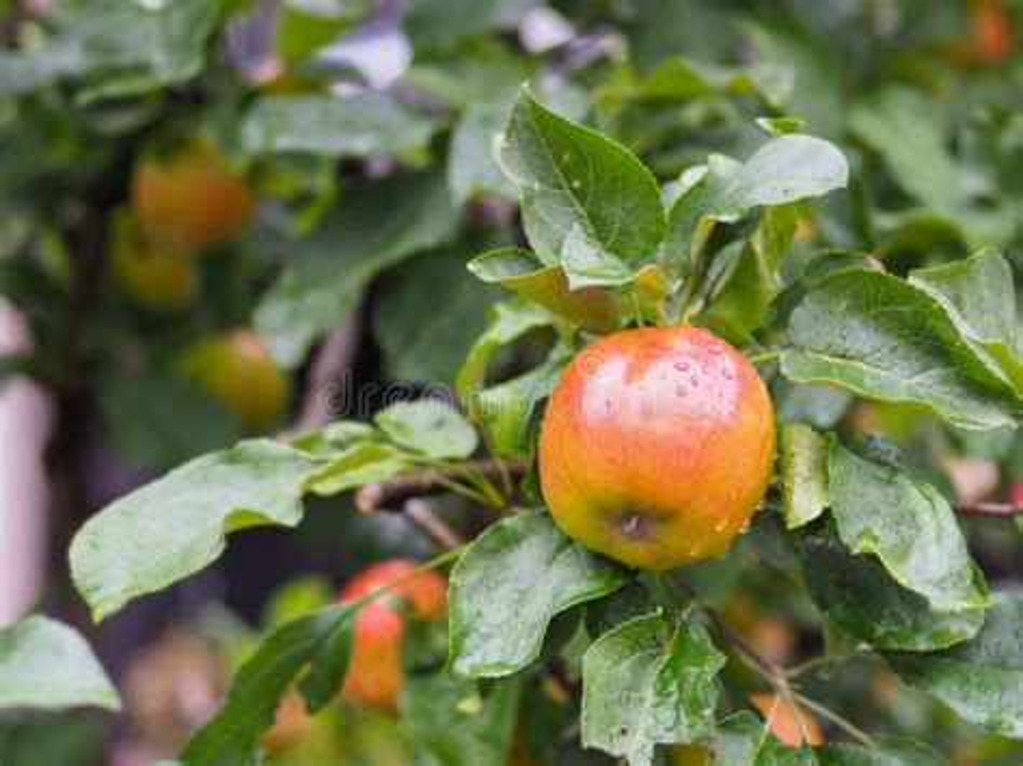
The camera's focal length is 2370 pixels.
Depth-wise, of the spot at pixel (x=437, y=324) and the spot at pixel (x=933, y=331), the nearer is the spot at pixel (x=933, y=331).
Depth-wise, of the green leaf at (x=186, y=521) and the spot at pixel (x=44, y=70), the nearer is the green leaf at (x=186, y=521).
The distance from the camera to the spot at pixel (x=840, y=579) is 0.665 meters.
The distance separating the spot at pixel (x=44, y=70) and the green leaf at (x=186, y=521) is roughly 0.368 meters.
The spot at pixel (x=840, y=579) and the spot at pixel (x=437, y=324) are 0.280 meters apart.
